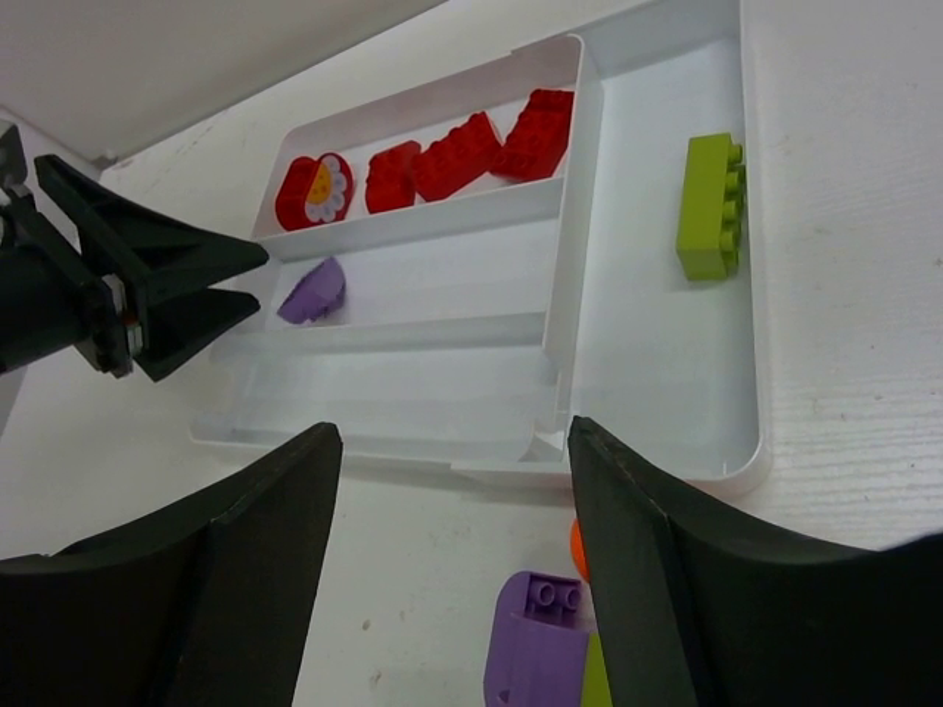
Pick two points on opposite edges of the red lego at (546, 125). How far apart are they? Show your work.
Actual span ≈ 6.3 cm
Edge pixels: (516, 180), (566, 91)
Apparent span = sqrt((566 - 516)^2 + (180 - 91)^2) = 102 px
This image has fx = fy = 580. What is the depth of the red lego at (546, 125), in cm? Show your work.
Distance = focal length * actual span / apparent span = 580 * 6.3 / 102 = 35.8 cm
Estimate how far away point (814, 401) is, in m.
0.248
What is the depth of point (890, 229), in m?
0.258
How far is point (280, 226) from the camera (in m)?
0.453
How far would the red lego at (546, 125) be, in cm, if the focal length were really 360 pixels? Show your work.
Distance = focal length * actual span / apparent span = 360 * 6.3 / 102 = 22.2 cm
